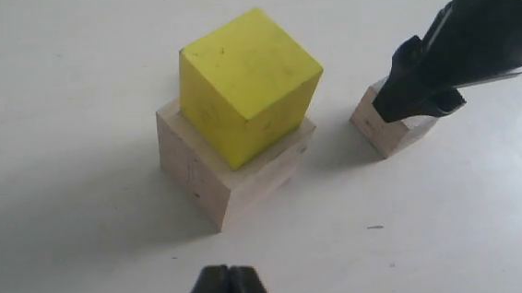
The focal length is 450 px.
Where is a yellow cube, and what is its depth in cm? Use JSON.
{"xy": [249, 80], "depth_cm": 24.8}
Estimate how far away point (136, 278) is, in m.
0.33
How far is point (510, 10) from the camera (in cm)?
24.1
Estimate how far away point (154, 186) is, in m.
0.37
